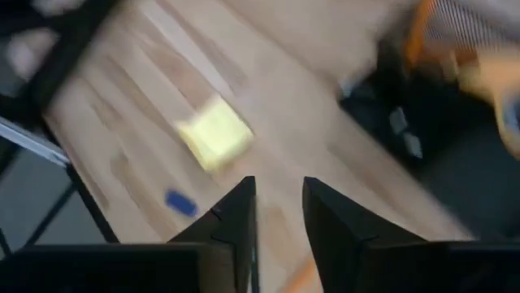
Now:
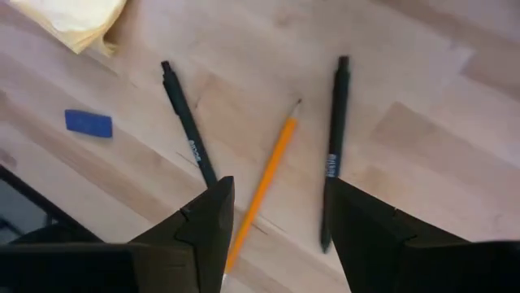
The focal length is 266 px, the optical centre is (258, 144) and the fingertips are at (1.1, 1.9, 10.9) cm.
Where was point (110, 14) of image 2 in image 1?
[227, 149]
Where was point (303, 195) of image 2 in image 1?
out of view
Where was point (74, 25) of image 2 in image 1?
[210, 153]
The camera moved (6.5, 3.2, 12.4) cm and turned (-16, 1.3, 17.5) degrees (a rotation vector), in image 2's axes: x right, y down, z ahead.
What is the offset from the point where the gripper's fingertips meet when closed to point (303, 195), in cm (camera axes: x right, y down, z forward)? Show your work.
In image 1: out of view, so can't triangulate
Depth ≈ 20.4 cm
Right of the camera = (x - centre x) * depth / focal length = (303 - 258) * 20.4 / 266 = 3.5 cm
Down from the camera = (y - centre y) * depth / focal length = (195 - 144) * 20.4 / 266 = 3.9 cm
From the fingertips = (right, down, depth) - fingertips = (3.5, 3.9, 20.4) - (1.1, 1.9, 10.9) = (2.4, 2.0, 9.5) cm
Would closing now pinch that exact spot? no
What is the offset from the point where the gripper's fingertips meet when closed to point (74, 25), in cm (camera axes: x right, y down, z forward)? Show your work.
In image 1: (210, 153)
Lens distortion: small
Without the rotation = (210, 153) rotated by (16, -1.3, -17.5) degrees = (196, 94)
Disparity in x = 196 - 74 = 122 px
Pixels from centre = 196 - 258 = -62 px
Depth = (focal length * move right - pixels from centre * move ahead) / disparity = (266 * 6.5 - (-62) * 12.4) / 122 = (1729 - (-768.8)) / 122 = 2497.8 / 122 = 20.5 cm
Right of the camera ≈ -14.4 cm
Down from the camera ≈ -9.3 cm
From the fingertips = (right, down, depth) - fingertips = (-14.4, -9.3, 20.5) - (1.1, 1.9, 10.9) = (-15.5, -11.2, 9.6) cm
Would closing now pinch that exact spot? no
